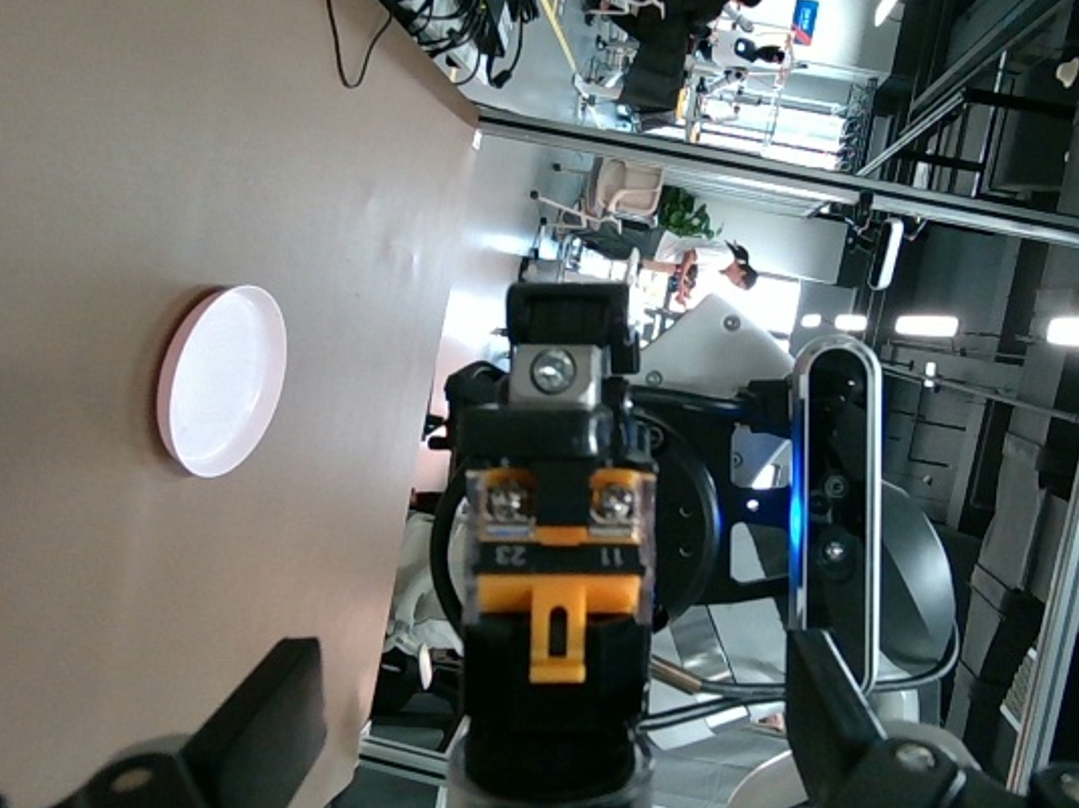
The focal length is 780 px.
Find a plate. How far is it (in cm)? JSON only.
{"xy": [224, 363], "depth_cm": 73.2}
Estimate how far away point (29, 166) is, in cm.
48.6
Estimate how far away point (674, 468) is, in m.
0.219
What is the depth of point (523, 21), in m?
1.304
